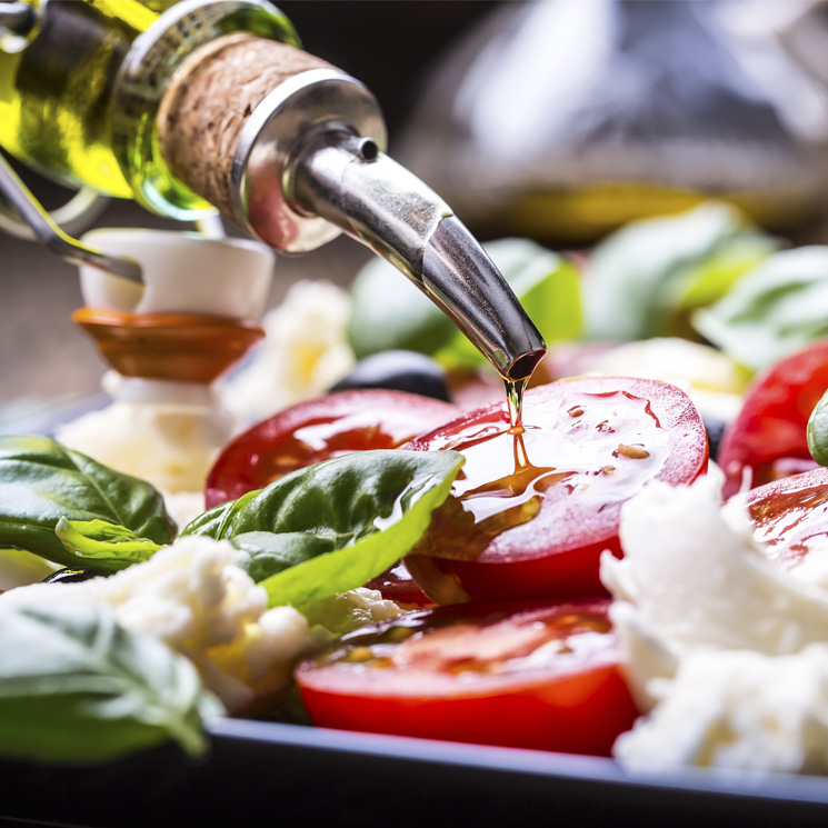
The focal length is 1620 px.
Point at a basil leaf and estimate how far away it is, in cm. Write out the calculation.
Position in the image: (333, 521)
Edges: (182, 532), (458, 470)
Apparent size = √((458 - 182)² + (532 - 470)²) = 283 px
True size ≈ 4.2 cm
Distance from the camera = focal length · true size / apparent size = 1620 · 4.2 / 283 = 24.0 cm
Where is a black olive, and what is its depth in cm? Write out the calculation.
Position in the image: (398, 375)
Edges: (339, 380), (445, 377)
Apparent size = √((445 - 339)² + (380 - 377)²) = 106 px
True size ≈ 2.3 cm
Distance from the camera = focal length · true size / apparent size = 1620 · 2.3 / 106 = 35.2 cm
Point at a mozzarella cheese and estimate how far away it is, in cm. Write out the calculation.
Position in the image: (153, 441)
Edges: (56, 435), (222, 446)
Apparent size = √((222 - 56)² + (446 - 435)²) = 166 px
True size ≈ 3.5 cm
Distance from the camera = focal length · true size / apparent size = 1620 · 3.5 / 166 = 34.2 cm
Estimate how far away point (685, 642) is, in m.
0.22
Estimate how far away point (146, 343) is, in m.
0.33
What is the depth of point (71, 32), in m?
0.31
